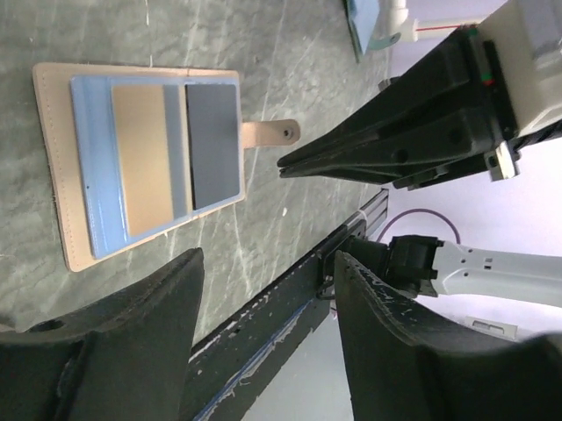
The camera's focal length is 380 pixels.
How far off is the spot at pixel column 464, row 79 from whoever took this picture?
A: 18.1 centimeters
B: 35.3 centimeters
A

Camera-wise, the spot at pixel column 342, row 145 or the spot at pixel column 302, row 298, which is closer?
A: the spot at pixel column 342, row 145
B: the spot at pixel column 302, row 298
A

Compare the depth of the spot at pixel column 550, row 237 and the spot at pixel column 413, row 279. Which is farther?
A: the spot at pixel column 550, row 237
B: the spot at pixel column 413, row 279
A

